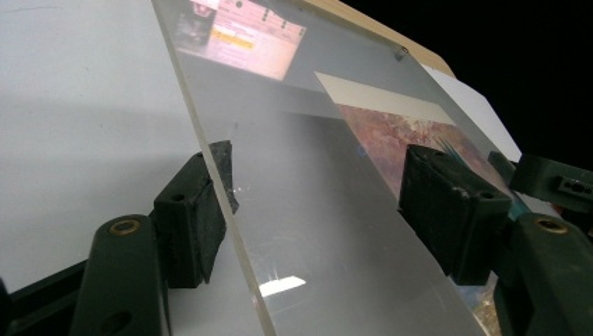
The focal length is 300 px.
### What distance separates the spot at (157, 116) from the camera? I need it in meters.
0.113 m.

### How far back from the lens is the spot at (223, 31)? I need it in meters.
0.156 m.

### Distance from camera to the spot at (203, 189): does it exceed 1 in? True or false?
True.

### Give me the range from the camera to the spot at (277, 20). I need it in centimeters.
20.0 cm.

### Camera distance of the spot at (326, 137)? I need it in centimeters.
16.5 cm.

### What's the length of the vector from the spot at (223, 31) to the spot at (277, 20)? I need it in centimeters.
5.8 cm.

